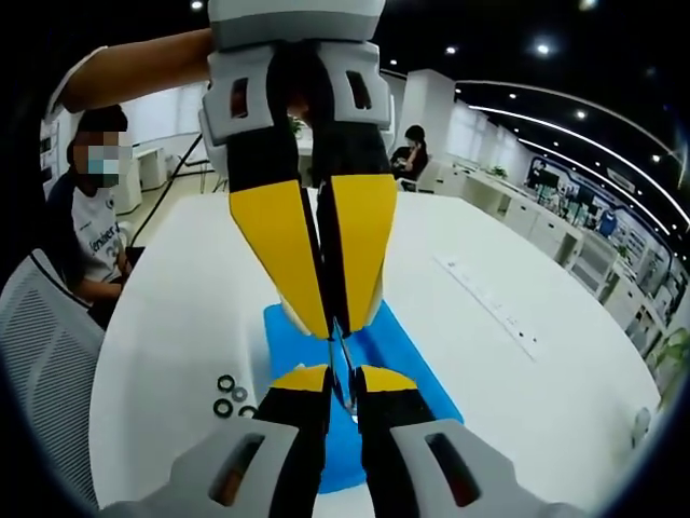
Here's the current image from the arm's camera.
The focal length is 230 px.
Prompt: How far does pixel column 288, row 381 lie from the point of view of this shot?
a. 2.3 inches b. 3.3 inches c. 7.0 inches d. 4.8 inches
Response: b

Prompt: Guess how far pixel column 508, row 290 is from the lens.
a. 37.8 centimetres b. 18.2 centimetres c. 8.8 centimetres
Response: a

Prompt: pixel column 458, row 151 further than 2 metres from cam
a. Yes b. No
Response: a

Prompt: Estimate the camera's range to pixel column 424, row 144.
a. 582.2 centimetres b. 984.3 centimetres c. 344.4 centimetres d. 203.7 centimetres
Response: d

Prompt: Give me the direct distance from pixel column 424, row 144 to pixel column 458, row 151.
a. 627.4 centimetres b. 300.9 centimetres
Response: b

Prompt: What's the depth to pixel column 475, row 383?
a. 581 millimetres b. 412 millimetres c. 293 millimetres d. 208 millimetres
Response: d

